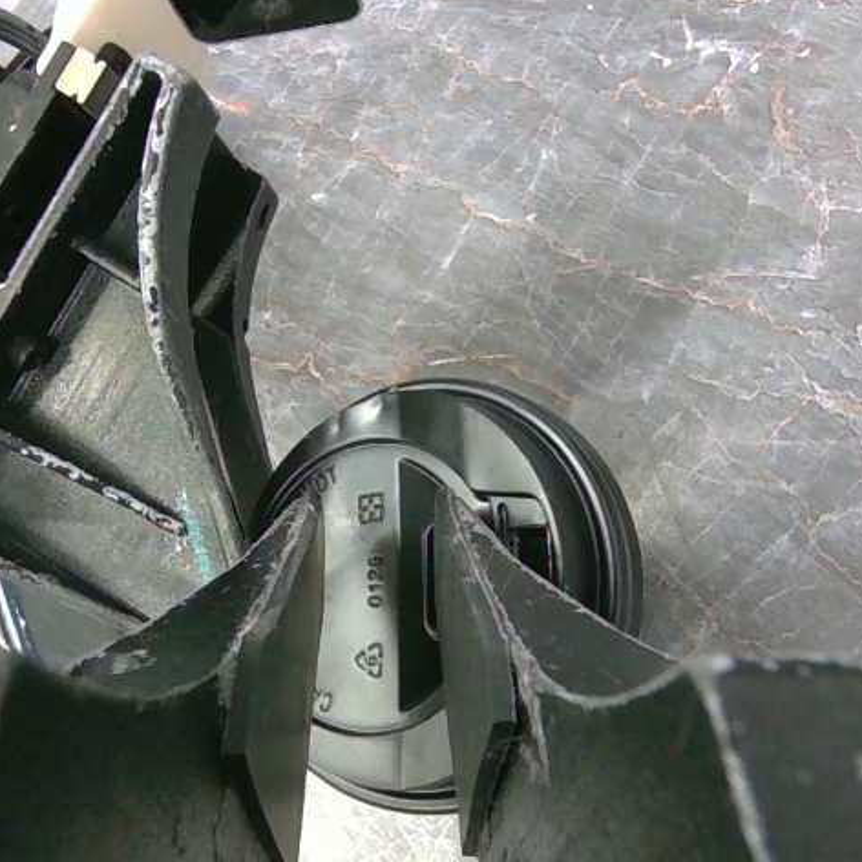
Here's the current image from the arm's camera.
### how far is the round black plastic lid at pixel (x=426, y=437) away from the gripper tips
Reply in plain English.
The separation between the fingertips and the round black plastic lid at pixel (x=426, y=437) measures 0.022m.

